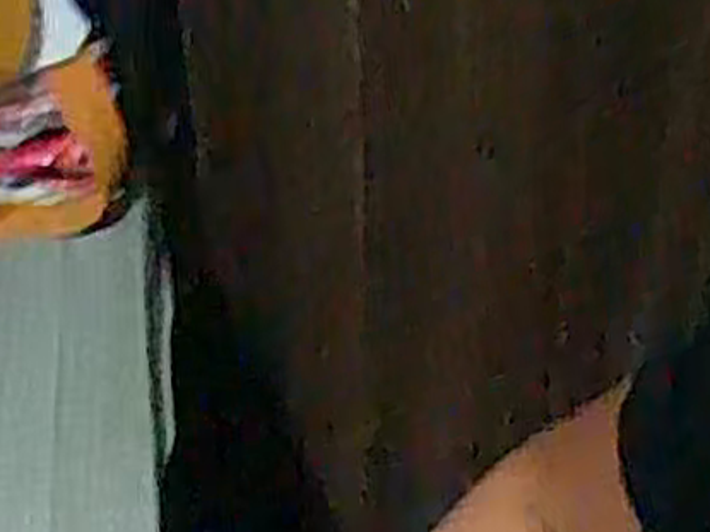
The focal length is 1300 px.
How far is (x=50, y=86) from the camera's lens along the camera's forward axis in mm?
606

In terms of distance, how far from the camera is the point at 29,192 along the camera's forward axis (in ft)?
2.043

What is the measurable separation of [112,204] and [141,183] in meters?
0.018

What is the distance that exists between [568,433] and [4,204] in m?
0.366

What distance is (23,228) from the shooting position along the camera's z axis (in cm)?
62.3

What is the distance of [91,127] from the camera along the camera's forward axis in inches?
24.58

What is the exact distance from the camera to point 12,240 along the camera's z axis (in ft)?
2.030

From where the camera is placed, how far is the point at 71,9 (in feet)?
1.961

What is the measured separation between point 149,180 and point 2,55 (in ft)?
0.312

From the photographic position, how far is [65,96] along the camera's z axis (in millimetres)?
611

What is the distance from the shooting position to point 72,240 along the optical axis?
633 millimetres

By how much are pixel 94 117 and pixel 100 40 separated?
0.038 metres

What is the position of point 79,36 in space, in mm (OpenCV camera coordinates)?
(-128, -106, 604)

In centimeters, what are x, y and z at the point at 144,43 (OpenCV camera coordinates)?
(-9.9, -10.4, 61.4)

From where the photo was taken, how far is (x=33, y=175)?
622 mm

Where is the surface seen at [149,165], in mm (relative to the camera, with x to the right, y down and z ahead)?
(-102, -50, 643)

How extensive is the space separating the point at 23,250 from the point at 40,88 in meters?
0.078
